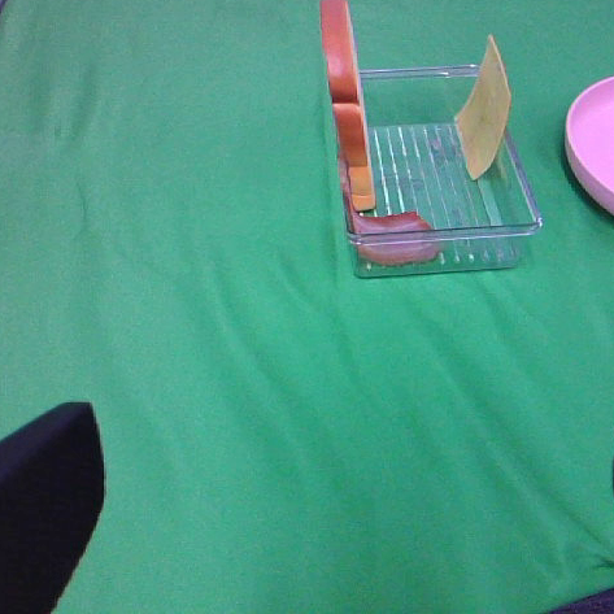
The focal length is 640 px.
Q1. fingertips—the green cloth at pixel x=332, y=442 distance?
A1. 0.268 meters.

